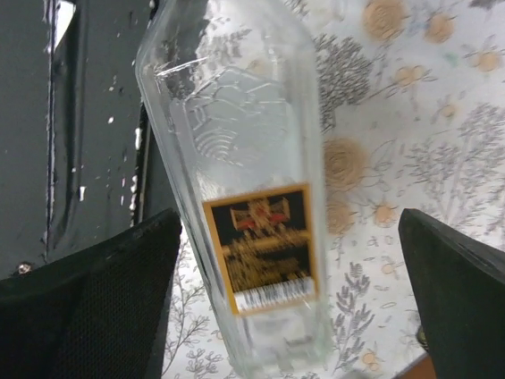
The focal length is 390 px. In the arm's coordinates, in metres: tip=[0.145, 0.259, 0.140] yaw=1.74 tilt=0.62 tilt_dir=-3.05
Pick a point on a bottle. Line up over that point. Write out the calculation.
Bottle: pixel (224, 63)
Going straight down, the gripper lands at: (289, 203)
Offset right in the picture ~ -0.024 m
Offset up in the picture ~ 0.057 m
Picture right, in the arm's axes = (cos(yaw), sin(yaw)) = (cos(1.74), sin(1.74)) = (-0.168, 0.986)
Picture up, in the arm's axes = (-sin(yaw), cos(yaw)) = (-0.986, -0.168)
Move = offset right * picture right + offset up * picture up = -0.024 * (-0.168, 0.986) + 0.057 * (-0.986, -0.168) = (-0.052, -0.033) m
Target = tip + move = (0.145, 0.259) + (-0.052, -0.033) = (0.093, 0.226) m
Distance to move = sqrt((-0.052)**2 + (-0.033)**2) = 0.062 m
Lined up before the move (within 0.02 m)? 0.062 >= 0.02, so no
